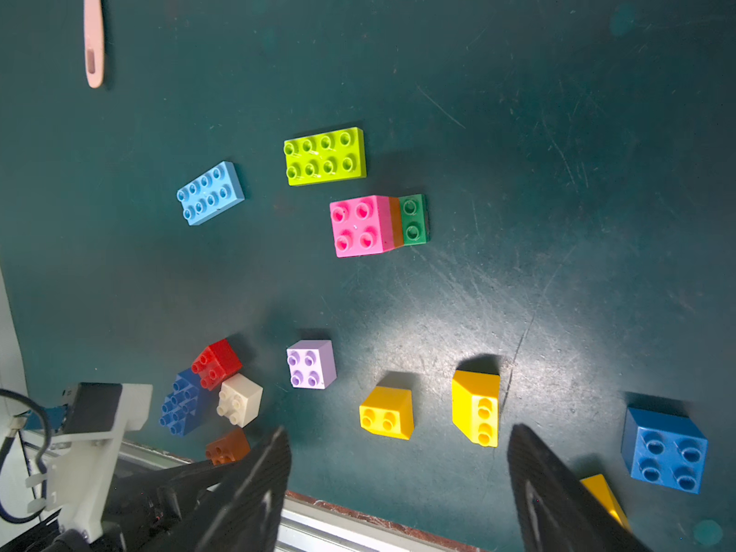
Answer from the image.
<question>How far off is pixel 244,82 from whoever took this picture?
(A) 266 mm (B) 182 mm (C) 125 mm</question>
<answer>A</answer>
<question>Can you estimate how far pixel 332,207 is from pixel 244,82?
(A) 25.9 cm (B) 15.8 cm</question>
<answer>B</answer>
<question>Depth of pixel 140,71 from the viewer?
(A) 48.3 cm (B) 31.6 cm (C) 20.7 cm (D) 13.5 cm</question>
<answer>B</answer>
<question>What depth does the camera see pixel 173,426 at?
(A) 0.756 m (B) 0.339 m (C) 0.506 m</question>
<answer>B</answer>
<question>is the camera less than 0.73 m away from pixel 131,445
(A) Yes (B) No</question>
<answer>A</answer>
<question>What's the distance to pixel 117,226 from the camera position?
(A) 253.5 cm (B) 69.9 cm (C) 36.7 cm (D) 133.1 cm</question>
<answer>C</answer>
